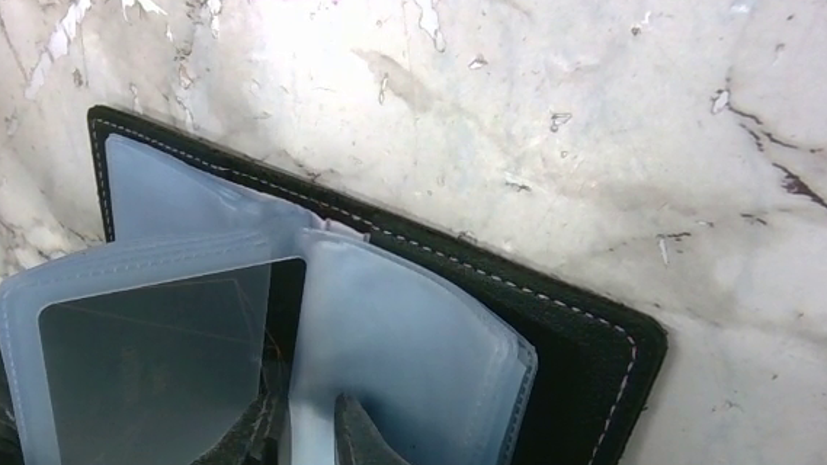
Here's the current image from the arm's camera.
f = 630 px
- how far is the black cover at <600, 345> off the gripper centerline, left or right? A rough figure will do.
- right: 5 cm
